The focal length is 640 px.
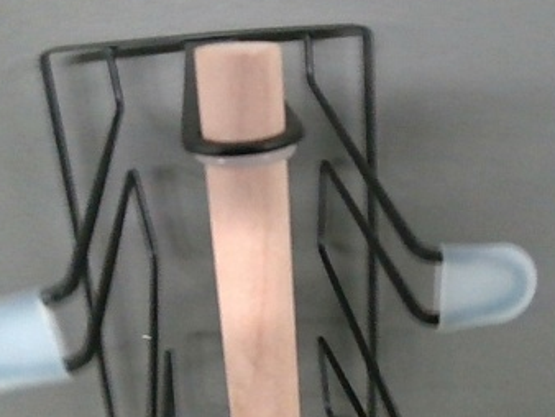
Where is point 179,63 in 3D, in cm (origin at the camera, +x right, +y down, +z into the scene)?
(-4.0, -6.1, 27.4)

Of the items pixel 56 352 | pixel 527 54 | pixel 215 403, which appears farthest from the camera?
pixel 215 403

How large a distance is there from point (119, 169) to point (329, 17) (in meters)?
0.11

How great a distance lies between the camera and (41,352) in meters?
0.23

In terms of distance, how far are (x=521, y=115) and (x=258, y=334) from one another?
224mm

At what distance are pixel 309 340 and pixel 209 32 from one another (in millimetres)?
153

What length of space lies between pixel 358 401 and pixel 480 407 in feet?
0.22

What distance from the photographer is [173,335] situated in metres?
0.31

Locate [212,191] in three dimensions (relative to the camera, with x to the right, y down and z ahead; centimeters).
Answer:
(-1.0, -0.3, 10.1)

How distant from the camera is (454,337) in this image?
0.32 meters

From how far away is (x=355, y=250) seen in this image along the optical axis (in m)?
0.30

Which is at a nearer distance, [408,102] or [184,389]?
[408,102]

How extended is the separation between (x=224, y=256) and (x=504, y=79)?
22.1cm

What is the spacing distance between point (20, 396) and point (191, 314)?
95 mm

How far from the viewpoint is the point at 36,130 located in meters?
0.28

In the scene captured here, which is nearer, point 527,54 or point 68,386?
point 527,54

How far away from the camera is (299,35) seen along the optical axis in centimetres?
27.3

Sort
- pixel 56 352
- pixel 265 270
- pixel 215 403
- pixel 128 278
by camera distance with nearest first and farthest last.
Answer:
pixel 265 270, pixel 56 352, pixel 128 278, pixel 215 403

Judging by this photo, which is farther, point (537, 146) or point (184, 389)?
point (184, 389)

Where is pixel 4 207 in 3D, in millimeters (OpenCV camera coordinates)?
(-120, 0, 288)

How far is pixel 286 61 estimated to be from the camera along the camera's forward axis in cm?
27.6

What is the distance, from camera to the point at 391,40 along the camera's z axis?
275 mm

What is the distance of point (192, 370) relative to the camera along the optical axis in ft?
1.04
